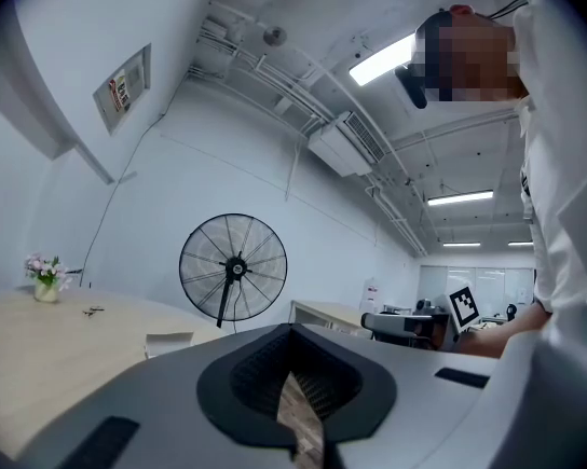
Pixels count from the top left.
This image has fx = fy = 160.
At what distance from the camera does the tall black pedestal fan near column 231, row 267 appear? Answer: 113.8 cm
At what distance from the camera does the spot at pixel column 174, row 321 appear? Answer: 60.4 cm
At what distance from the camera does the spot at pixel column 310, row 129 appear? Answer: 227.2 cm
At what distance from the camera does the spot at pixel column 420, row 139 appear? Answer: 201.9 cm
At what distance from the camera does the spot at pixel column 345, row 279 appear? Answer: 290.3 cm
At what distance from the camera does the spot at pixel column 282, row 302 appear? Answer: 207.5 cm
